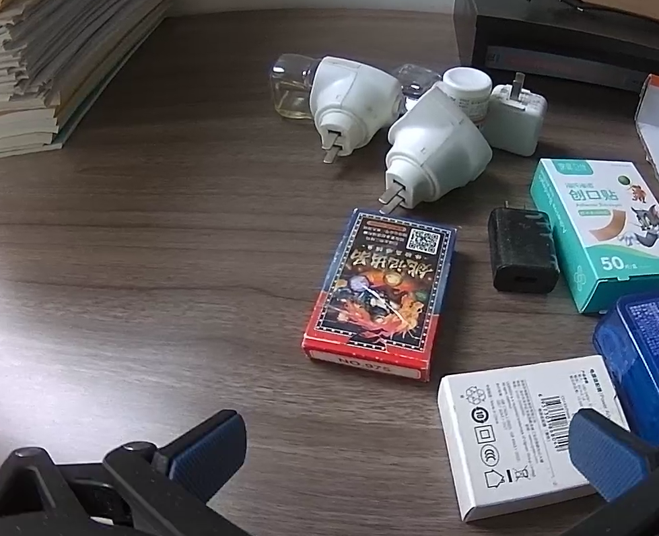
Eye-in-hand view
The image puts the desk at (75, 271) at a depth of 28.8 centimetres.
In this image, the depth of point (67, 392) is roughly 23.3 centimetres.
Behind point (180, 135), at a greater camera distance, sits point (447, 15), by 14.3 centimetres.
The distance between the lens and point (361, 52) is 45.1 centimetres.
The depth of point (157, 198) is 32.5 centimetres.
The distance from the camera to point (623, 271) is 22.4 centimetres.
